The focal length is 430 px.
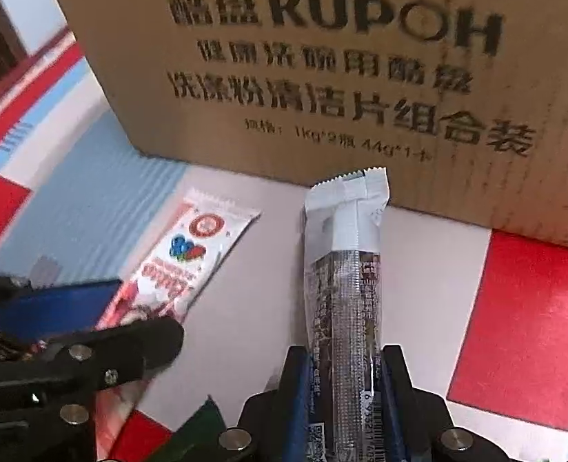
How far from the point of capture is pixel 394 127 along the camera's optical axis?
13.2cm

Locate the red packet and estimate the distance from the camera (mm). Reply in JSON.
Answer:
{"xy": [182, 263], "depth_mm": 169}

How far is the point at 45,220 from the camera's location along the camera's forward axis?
217 millimetres

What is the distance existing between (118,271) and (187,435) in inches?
3.32

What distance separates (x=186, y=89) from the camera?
0.160 meters

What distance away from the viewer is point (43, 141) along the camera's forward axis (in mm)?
267

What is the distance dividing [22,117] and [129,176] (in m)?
0.171

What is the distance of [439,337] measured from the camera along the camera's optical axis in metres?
0.137

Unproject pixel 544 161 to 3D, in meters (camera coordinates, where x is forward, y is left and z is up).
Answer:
(0.113, -0.080, 0.023)

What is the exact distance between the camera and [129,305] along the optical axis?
15.8cm

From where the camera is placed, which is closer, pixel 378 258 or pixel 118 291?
pixel 378 258

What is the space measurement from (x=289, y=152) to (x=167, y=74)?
5.9 centimetres

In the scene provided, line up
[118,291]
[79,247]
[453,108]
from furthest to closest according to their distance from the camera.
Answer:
[79,247] → [118,291] → [453,108]

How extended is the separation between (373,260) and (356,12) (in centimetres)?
7.1

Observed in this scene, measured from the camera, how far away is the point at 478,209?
0.147 metres

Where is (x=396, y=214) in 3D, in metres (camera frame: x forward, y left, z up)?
(0.169, -0.046, 0.007)

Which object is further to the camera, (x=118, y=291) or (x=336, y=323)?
(x=118, y=291)

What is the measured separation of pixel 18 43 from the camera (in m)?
0.798
